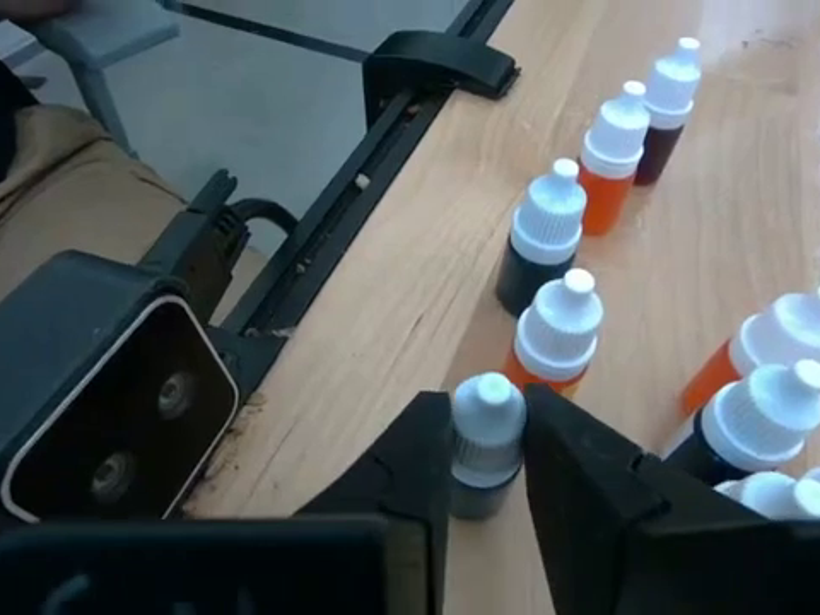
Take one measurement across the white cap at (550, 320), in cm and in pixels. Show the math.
Actual span ~ 1.6 cm
Opposite edges: (521, 314), (596, 332)
Span in pixels = sqrt((596 - 521)**2 + (332 - 314)**2) = 77 px
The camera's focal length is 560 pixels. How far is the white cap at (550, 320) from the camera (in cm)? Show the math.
Distance from the camera = focal length * actual span / span in pixels = 560 * 1.6 / 77 = 11.6 cm
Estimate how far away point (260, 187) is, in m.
1.330
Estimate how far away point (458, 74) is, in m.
0.226
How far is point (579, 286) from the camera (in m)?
0.110
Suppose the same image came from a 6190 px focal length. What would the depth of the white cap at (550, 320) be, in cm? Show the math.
Distance from the camera = focal length * actual span / span in pixels = 6190 * 1.6 / 77 = 128.6 cm
